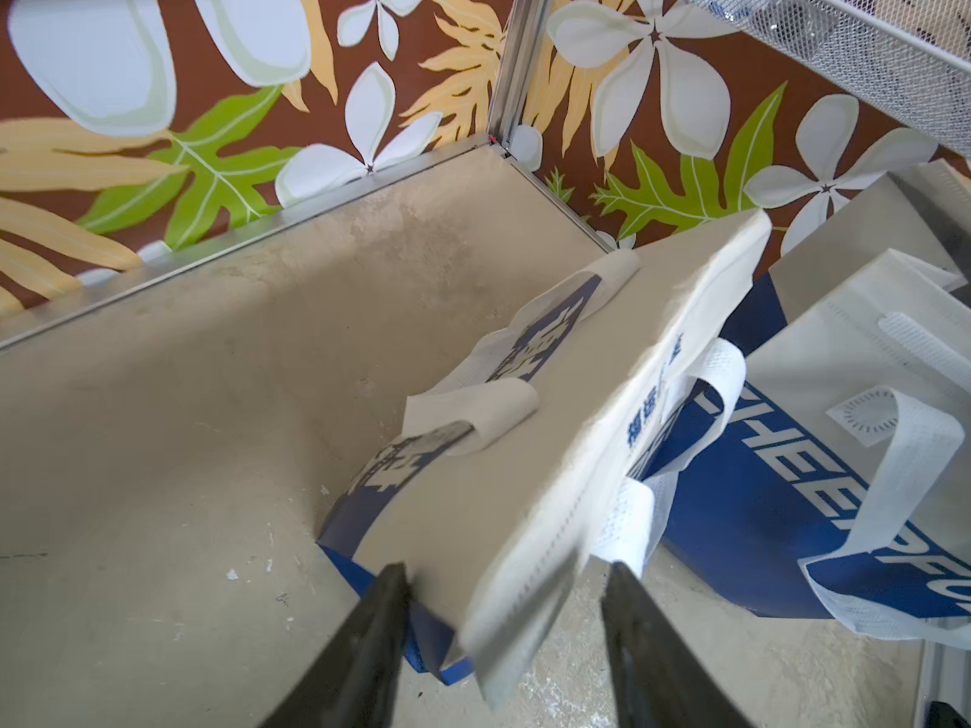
How far apart are the fingertips and the bag seen at <889, 496>? Use millimeters. 197 millimeters.
